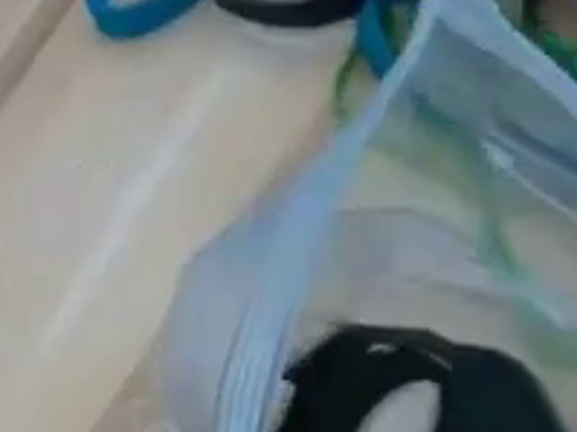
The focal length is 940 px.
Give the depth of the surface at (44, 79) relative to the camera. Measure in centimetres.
33.8 cm.
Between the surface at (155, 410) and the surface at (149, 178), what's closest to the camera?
The surface at (155, 410).
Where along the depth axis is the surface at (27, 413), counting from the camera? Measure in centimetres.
27.3 cm.
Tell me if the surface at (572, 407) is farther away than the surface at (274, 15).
No.
